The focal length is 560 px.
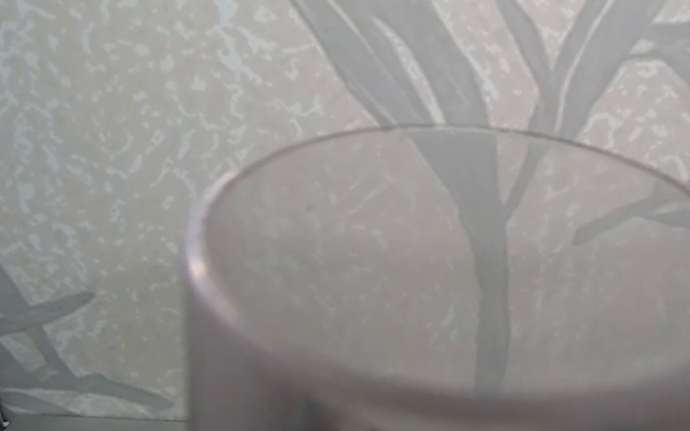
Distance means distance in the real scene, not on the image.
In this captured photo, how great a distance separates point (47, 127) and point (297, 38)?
17.7 centimetres

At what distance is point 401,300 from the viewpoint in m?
0.09

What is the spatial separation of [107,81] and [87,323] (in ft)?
0.59

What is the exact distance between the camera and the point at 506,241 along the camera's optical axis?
0.09 m

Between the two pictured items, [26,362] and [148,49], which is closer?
[148,49]

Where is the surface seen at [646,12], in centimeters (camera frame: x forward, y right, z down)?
(29.3, 17.7, -11.1)

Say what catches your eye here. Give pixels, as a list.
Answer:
- wine glass (471,319)

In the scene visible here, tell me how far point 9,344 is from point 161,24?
0.27m

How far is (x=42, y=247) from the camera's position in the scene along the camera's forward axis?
1.481 feet

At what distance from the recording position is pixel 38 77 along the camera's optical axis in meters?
0.39

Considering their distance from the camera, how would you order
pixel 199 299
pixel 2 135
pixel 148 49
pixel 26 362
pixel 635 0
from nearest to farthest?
pixel 199 299 < pixel 635 0 < pixel 148 49 < pixel 2 135 < pixel 26 362

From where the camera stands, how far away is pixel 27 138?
0.41 meters

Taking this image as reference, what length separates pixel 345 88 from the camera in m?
0.35

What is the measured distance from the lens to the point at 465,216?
0.09 m

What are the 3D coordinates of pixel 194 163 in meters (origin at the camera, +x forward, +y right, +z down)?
(0.398, -0.094, -0.035)

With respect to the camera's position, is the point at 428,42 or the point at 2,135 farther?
the point at 2,135

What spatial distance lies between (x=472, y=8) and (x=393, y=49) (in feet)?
0.17

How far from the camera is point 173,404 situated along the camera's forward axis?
19.50 inches
